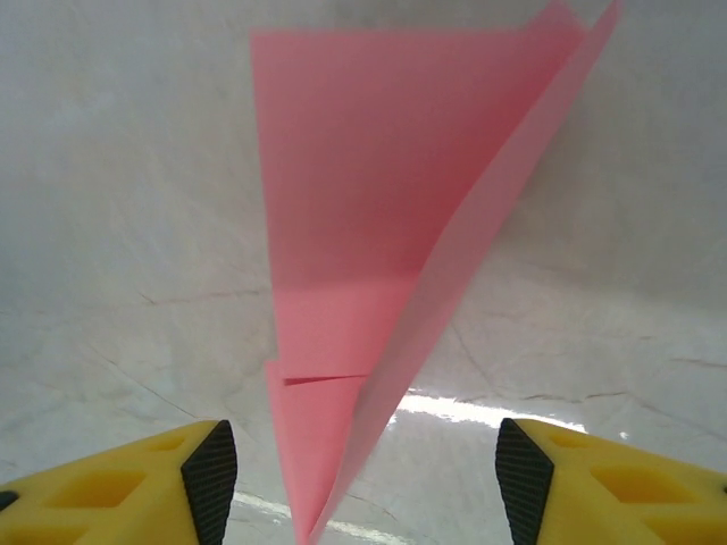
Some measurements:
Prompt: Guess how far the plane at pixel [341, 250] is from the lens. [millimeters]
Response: About 147 mm

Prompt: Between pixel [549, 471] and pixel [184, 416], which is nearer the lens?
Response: Pixel [549, 471]

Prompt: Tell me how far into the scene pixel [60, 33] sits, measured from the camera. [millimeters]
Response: About 163 mm

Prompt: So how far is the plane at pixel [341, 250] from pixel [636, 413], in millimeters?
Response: About 100 mm

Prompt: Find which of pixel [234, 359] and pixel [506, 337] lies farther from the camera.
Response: Pixel [234, 359]

